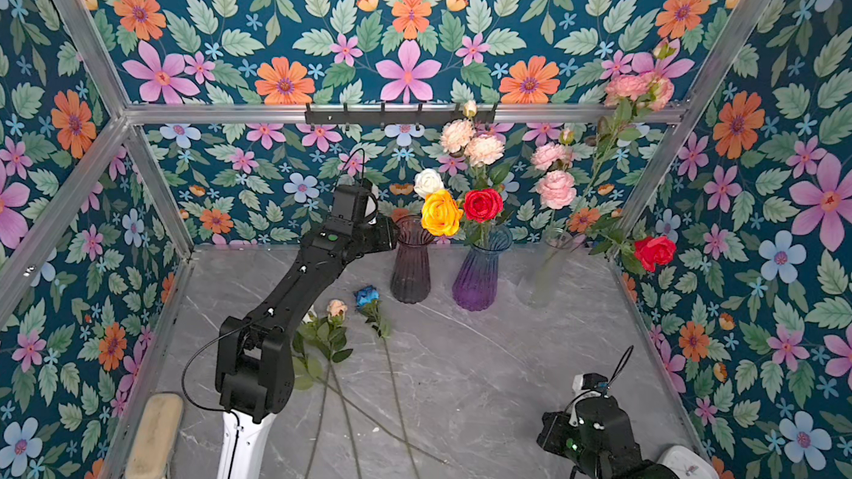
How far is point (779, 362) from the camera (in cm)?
76.1
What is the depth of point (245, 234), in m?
1.227
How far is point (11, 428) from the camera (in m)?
0.696
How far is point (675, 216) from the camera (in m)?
1.007
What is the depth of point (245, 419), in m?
0.607
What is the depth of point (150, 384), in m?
0.999
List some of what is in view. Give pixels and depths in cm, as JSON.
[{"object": "purple glass vase", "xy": [476, 283], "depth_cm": 102.0}, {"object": "pink bud flower stem", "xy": [653, 86], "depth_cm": 85.8}, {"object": "white rosebud flower stem", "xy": [427, 180], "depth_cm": 74.4}, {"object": "cream rose flower bunch", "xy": [463, 136], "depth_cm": 88.0}, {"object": "pink carnation flower stem", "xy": [556, 184], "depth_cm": 87.4}, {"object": "clear ribbed glass vase", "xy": [548, 272], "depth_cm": 102.7}]
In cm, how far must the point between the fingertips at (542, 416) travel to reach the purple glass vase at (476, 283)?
32.5
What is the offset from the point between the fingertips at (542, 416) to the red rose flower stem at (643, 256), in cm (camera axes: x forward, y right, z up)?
-11.2, 11.9, 29.0
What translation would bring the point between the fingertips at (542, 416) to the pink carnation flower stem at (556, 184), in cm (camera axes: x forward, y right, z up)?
4.8, 4.5, 44.2
